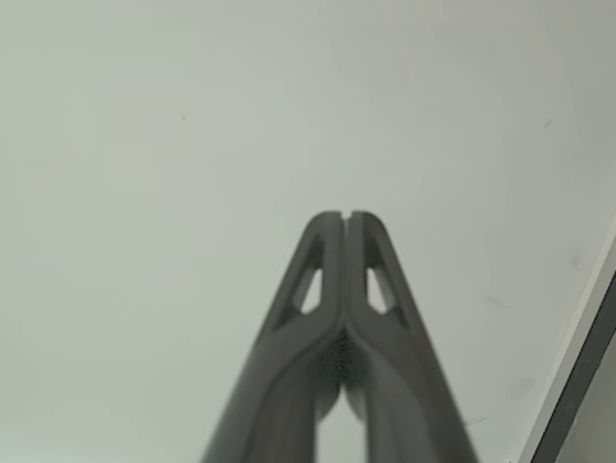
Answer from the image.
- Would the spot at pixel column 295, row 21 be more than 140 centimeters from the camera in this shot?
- no
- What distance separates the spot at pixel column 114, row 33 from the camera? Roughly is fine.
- 63 centimeters
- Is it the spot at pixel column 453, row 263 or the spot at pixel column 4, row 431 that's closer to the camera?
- the spot at pixel column 453, row 263
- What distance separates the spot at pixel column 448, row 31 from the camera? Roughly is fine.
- 63 centimeters
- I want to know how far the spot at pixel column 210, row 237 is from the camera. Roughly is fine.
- 79 centimeters
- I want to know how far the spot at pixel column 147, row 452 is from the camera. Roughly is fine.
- 105 centimeters
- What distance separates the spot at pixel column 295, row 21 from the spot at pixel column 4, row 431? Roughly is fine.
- 79 centimeters
